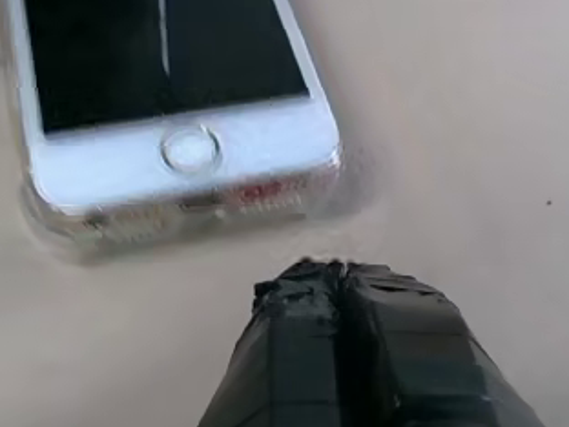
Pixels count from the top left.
What's the camera depth reading for the spot at pixel (298, 197)?
A) 147 mm
B) 85 mm
A
Tell me how far into the scene the spot at pixel (82, 296) sits, measured from the camera.
A) 311 mm
B) 132 mm
C) 86 mm
D) 203 mm
B
The spot at pixel (163, 289) vs the spot at pixel (473, 398), which is nearer the lens?
A) the spot at pixel (473, 398)
B) the spot at pixel (163, 289)
A
Please tell me the depth of the spot at pixel (203, 104) as seen from the camera.
A) 296 mm
B) 208 mm
C) 146 mm
D) 420 mm
C
Let me know the depth of the spot at pixel (394, 66).
A) 168 mm
B) 325 mm
A
